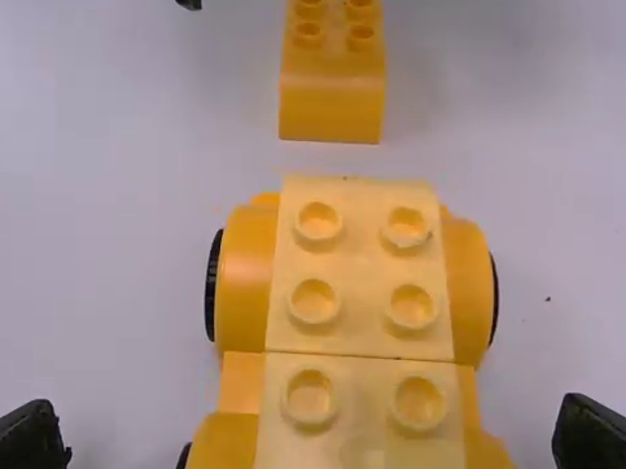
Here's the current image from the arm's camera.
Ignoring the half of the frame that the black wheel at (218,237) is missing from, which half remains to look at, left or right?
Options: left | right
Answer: left
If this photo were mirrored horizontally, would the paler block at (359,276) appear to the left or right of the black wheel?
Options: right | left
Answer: left
